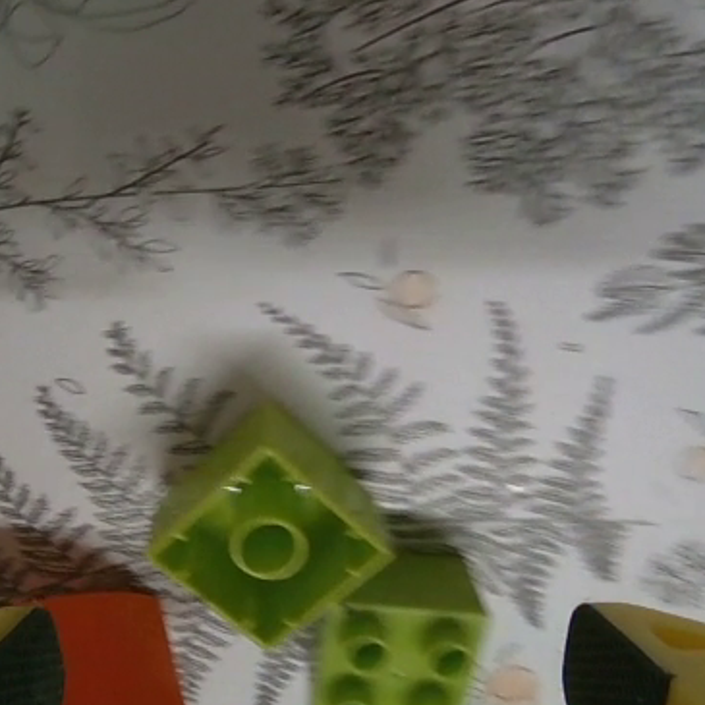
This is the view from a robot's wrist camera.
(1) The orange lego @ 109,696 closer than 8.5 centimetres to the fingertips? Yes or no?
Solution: yes
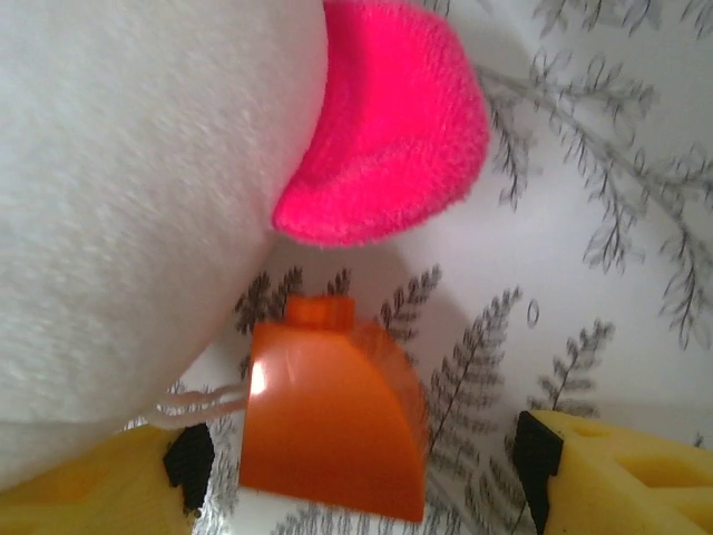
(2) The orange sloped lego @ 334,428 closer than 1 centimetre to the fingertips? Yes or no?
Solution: no
